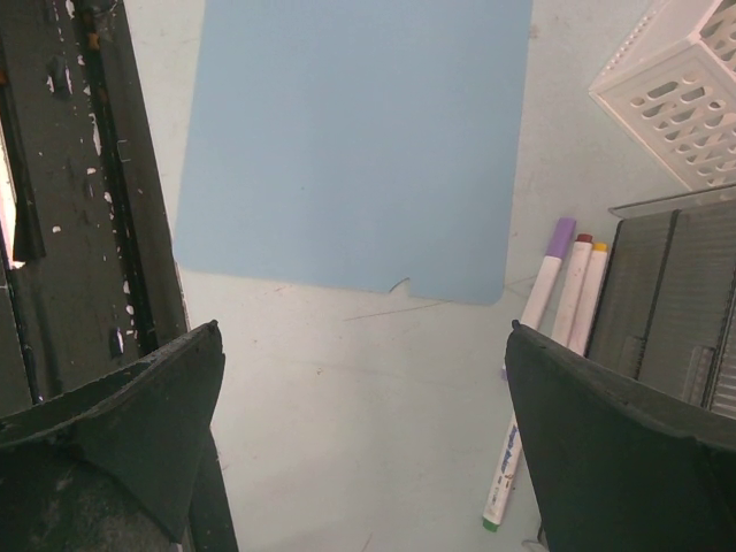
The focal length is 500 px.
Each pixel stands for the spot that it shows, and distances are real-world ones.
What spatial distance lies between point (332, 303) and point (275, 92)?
138 mm

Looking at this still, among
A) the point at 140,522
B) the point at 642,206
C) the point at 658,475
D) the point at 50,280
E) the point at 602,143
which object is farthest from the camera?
the point at 602,143

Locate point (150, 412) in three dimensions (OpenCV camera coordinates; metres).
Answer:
(-0.043, 0.027, 0.097)

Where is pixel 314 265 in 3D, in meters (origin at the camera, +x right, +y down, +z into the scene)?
(-0.034, -0.007, 0.317)

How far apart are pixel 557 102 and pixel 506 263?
0.124 metres

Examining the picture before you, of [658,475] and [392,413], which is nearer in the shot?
[658,475]

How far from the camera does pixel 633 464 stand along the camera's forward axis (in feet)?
0.255

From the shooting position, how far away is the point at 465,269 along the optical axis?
34.1cm

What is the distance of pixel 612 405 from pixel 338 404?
0.824 feet

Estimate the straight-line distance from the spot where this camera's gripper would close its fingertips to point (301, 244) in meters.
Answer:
0.175

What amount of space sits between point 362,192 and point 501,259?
0.108 meters

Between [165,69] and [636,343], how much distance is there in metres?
0.335

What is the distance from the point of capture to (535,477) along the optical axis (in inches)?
4.82

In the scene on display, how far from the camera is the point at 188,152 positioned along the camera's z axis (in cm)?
30.0

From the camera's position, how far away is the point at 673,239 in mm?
305

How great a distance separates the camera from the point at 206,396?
0.431 feet

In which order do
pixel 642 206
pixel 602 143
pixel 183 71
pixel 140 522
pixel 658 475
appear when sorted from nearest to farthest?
1. pixel 658 475
2. pixel 140 522
3. pixel 183 71
4. pixel 642 206
5. pixel 602 143

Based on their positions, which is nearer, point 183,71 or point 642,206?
point 183,71

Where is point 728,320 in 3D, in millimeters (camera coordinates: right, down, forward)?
(185, 23, 252)

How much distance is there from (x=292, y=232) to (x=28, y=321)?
0.158 meters

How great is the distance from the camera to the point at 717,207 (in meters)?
0.281

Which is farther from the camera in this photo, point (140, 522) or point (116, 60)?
point (116, 60)

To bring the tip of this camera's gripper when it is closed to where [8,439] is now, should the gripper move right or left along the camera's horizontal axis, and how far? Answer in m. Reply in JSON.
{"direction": "left", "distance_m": 0.047}

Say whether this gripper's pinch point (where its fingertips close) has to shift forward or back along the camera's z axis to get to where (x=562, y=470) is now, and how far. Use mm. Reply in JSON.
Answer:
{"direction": "back", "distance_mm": 45}

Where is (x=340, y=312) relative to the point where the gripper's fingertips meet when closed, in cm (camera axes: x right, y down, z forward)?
(-1.6, 0.6, 17.2)

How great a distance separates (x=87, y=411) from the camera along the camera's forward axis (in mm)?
82

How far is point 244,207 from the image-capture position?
308mm
